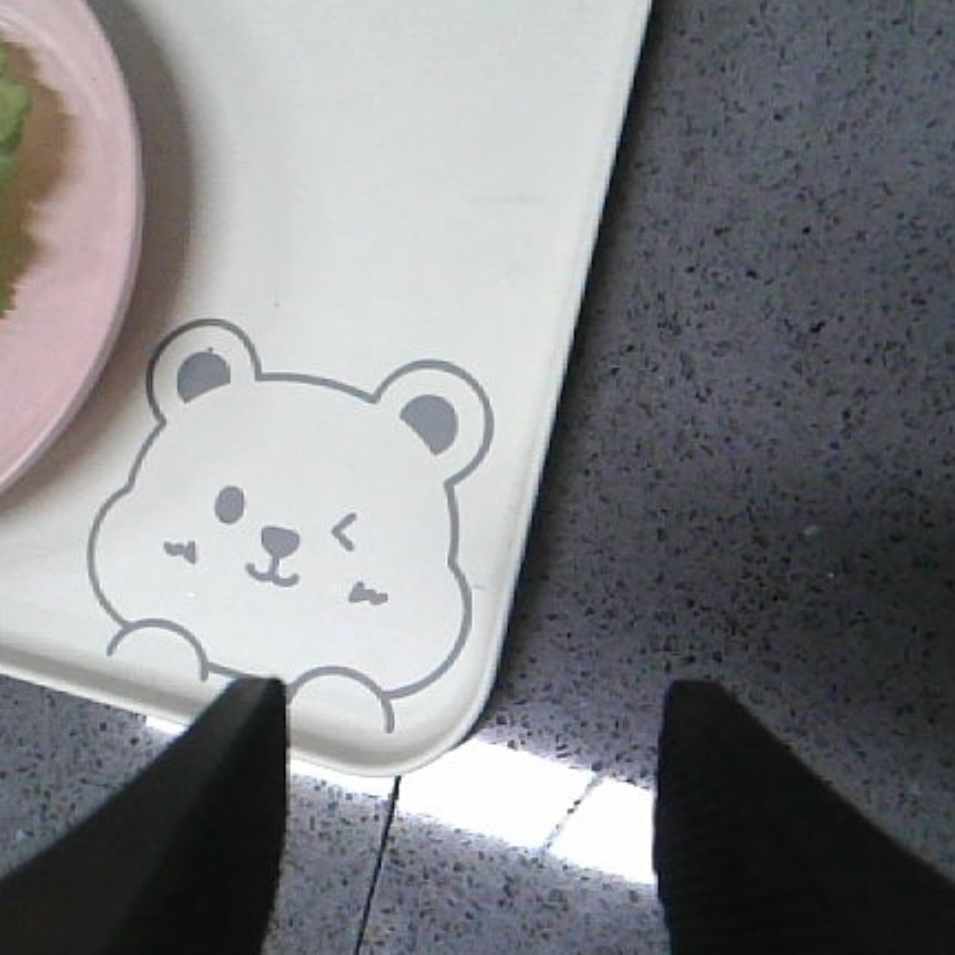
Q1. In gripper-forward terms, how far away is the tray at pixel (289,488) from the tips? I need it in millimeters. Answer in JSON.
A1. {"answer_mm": 187}

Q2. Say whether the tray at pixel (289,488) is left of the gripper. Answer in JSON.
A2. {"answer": true}

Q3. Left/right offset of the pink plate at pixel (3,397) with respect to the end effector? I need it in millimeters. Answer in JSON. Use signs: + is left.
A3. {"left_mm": 140}

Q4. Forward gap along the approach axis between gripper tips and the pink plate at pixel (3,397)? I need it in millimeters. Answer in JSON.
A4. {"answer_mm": 219}

